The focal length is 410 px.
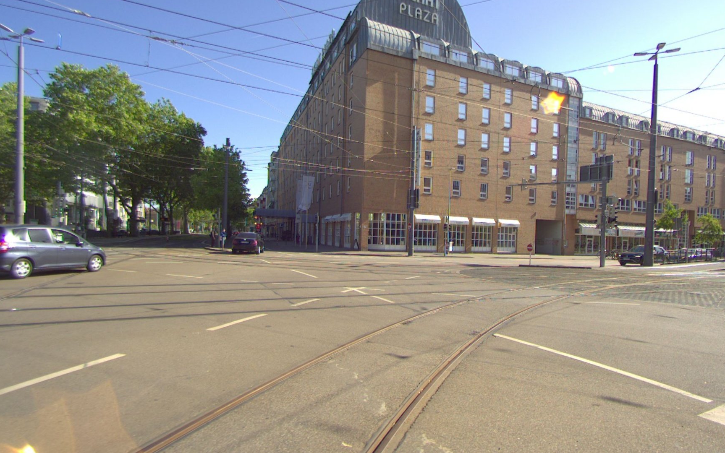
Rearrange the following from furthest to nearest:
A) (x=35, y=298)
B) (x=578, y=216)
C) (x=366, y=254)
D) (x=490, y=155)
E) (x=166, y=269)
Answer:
(x=578, y=216), (x=490, y=155), (x=366, y=254), (x=166, y=269), (x=35, y=298)

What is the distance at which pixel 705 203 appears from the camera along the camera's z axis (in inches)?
2696

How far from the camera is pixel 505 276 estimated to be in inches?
684

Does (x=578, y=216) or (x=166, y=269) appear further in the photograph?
(x=578, y=216)

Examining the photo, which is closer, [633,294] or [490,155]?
[633,294]

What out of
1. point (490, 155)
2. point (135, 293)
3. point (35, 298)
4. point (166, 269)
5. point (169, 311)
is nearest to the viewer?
point (169, 311)

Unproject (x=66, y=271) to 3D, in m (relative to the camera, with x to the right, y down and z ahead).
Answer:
(-9.44, 1.39, 13.23)

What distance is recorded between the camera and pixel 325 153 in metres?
55.7

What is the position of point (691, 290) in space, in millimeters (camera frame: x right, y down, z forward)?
(11089, 2094, 13830)

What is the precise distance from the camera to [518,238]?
50200 millimetres

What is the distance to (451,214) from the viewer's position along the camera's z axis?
45.7 meters

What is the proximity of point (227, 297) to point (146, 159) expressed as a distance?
51.3 meters

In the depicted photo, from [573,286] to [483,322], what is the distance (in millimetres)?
8480

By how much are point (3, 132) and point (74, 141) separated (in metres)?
24.1

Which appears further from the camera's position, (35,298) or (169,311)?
(35,298)

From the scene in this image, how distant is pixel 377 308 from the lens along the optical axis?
343 inches

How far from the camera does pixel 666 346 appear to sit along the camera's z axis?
6130 millimetres

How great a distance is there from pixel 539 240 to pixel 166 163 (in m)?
53.1

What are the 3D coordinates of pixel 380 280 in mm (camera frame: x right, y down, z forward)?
(617, 1825, 14472)

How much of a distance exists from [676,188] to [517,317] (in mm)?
73465

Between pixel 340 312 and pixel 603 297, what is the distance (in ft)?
26.7

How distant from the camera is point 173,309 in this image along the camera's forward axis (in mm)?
7969

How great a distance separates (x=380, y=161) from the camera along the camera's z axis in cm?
4194
